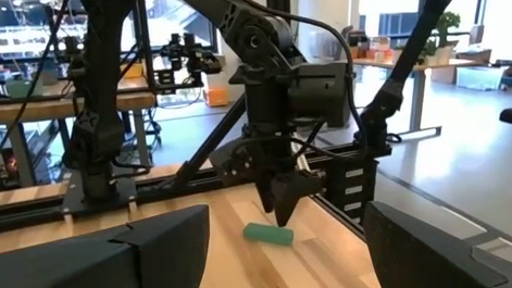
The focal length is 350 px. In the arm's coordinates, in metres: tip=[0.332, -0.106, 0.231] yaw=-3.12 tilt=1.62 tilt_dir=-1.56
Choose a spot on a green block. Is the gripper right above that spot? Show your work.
Green block: pixel (270, 234)
Going straight down, the gripper lands: below the image
Gap right in the image ≈ 0.005 m
Gap up in the image ≈ 0.375 m
Image right, in the arm's axes = (cos(yaw), sin(yaw)) = (cos(-3.12), sin(-3.12)) = (-1.000, -0.022)
Image up, in the arm's axes = (-sin(yaw), cos(yaw)) = (0.022, -1.000)
Move = gap right * image right + gap up * image up = 0.005 * (-1.000, -0.022) + 0.375 * (0.022, -1.000) = (0.003, -0.375) m
Target = tip + move = (0.332, -0.106) + (0.003, -0.375) = (0.335, -0.481) m
Distance to move = sqrt(0.003^2 + (-0.375)^2) = 0.375 m
Lined up (within 0.02 m)? 0.375 >= 0.02, so no
